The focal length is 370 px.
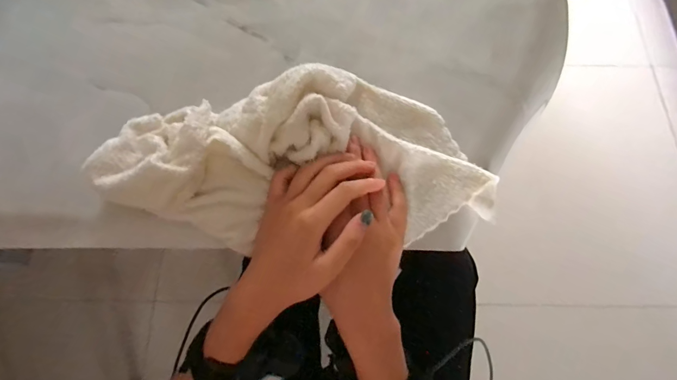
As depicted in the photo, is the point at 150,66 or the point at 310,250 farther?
the point at 150,66

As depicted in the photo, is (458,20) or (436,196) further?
(458,20)

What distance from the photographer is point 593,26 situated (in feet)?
4.659

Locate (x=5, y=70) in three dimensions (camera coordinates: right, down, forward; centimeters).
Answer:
(-34.9, -12.5, 39.0)

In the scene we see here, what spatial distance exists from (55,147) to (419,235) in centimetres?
35.7

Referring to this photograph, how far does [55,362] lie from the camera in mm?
1083

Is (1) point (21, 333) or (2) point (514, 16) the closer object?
(2) point (514, 16)

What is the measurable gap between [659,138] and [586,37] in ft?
1.664

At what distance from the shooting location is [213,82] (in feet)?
1.273

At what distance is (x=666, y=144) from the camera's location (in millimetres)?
1154

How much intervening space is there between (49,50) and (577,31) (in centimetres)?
169.6

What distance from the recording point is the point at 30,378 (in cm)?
107.0

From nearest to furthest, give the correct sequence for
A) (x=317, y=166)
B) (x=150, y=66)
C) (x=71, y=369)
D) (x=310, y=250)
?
(x=310, y=250) → (x=317, y=166) → (x=150, y=66) → (x=71, y=369)

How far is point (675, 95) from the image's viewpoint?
1.339 m

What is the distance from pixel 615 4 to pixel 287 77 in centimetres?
161.5

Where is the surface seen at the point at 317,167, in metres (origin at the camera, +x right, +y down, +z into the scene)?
(-0.018, -0.019, 0.311)

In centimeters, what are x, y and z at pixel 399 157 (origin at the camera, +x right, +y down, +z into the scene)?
(5.4, -2.9, 33.2)

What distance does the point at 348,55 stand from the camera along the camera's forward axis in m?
0.396

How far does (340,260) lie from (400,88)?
203mm

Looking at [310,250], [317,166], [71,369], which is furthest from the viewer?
[71,369]

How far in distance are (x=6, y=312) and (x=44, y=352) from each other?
6.94 inches

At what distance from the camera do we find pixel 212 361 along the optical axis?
313mm

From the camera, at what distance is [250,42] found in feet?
1.325
